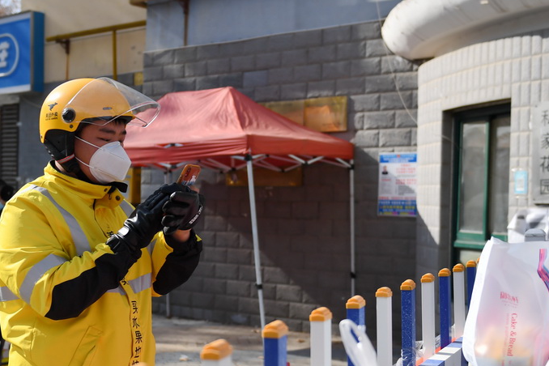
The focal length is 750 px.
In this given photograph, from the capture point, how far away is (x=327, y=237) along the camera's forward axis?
932cm

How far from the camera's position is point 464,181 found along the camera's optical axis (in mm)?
7812

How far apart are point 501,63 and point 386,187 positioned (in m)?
2.34

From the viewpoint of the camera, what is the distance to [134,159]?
28.1 ft

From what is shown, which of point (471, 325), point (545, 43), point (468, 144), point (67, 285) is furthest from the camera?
point (468, 144)

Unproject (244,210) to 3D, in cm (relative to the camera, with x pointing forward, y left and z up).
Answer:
(1000, 40, -36)

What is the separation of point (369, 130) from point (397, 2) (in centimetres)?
148

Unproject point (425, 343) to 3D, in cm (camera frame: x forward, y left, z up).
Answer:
(303, -60, -65)

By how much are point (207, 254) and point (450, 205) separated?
12.2ft

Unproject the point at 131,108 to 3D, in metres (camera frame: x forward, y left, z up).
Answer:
(2.60, 0.50, 0.26)

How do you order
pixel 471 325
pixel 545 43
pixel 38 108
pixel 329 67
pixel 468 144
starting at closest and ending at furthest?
pixel 471 325
pixel 545 43
pixel 468 144
pixel 329 67
pixel 38 108

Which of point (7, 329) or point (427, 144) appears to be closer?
point (7, 329)

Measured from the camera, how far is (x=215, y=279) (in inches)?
401

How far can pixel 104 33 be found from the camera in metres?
12.5

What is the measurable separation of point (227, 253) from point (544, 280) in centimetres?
781

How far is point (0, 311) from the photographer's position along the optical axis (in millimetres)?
2371

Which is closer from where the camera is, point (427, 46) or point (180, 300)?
point (427, 46)

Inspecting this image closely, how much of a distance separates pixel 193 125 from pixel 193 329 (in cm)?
284

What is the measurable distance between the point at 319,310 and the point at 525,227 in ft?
16.4

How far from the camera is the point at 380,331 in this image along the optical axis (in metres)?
2.47

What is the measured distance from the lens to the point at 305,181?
9.53 metres

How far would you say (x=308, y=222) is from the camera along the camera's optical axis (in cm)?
949
